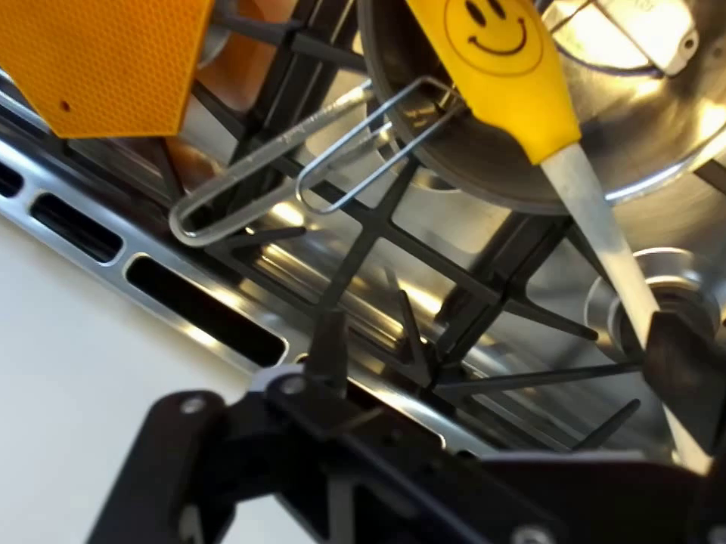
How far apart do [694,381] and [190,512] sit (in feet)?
0.379

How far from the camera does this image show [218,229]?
0.302 metres

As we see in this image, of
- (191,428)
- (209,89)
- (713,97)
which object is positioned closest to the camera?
(191,428)

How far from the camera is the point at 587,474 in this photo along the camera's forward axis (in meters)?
0.091

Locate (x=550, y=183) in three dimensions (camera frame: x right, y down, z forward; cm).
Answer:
(8.9, -4.2, 26.0)

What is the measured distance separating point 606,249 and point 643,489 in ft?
0.559

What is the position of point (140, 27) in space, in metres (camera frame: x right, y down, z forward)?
(-0.144, -0.159, 0.369)

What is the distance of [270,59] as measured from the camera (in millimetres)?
381

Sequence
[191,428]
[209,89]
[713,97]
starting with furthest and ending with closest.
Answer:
[209,89] > [713,97] > [191,428]

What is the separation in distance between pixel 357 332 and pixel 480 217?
136 millimetres

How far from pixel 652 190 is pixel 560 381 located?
23.8cm

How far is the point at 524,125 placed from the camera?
0.772 feet

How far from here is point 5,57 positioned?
1.322 feet

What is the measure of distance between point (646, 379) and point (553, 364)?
330 mm

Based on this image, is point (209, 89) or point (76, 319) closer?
point (209, 89)

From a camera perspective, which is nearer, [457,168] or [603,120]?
[457,168]

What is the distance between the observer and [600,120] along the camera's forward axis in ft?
1.041

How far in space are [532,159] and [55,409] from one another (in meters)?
0.388

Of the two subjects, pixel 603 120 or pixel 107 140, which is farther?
pixel 107 140

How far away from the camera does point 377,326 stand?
46.7cm

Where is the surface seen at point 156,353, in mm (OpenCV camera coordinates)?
(-168, 66, 461)

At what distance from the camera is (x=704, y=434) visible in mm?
128

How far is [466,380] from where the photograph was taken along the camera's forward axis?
1.452 feet
